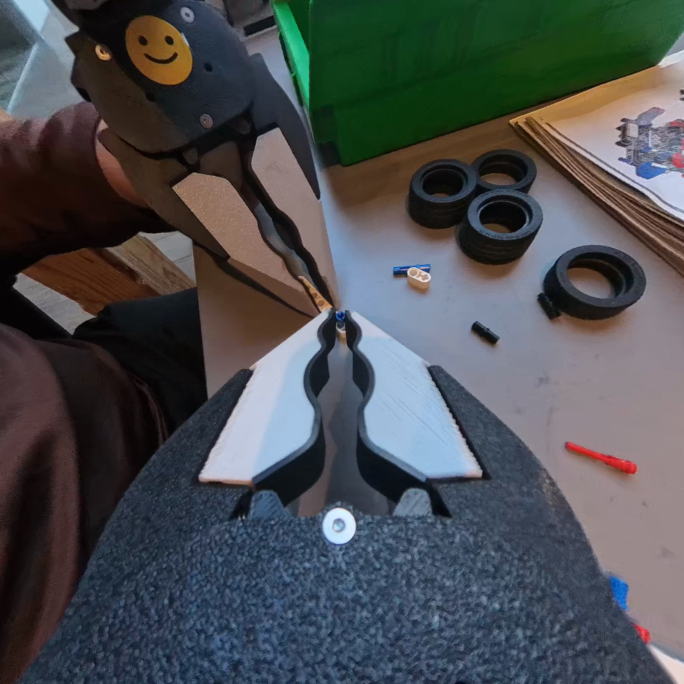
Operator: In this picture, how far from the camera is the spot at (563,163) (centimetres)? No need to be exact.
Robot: 20cm
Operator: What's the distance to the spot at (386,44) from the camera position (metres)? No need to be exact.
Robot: 0.17m
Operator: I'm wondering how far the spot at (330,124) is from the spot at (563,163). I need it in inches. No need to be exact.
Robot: 7in
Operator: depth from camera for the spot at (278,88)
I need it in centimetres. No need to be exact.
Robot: 15cm
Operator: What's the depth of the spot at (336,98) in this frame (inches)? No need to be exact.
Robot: 8in
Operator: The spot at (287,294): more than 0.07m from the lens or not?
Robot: yes
